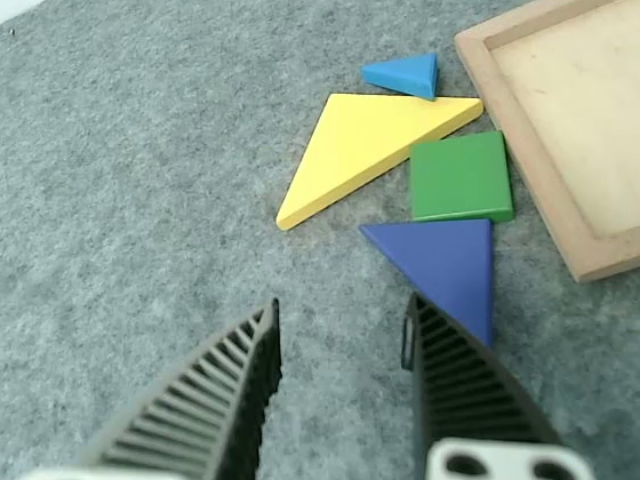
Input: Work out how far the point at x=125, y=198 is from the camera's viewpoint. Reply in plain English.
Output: The point at x=125, y=198 has a depth from the camera of 24.2 centimetres.
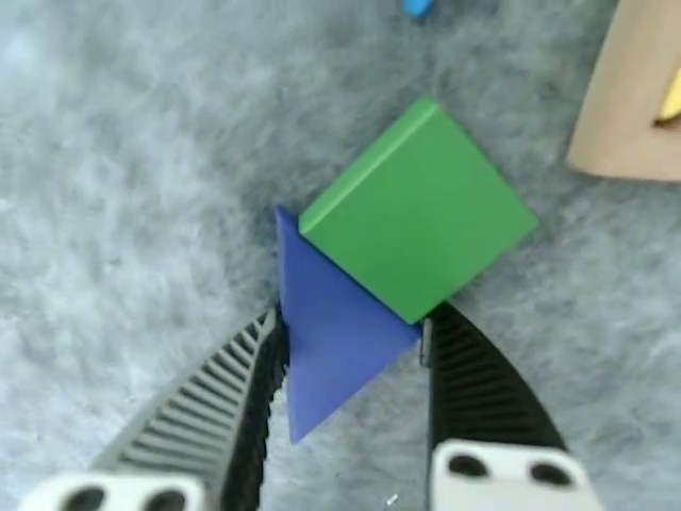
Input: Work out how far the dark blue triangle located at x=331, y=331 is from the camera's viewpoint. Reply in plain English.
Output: The dark blue triangle located at x=331, y=331 has a depth from the camera of 11.0 centimetres.
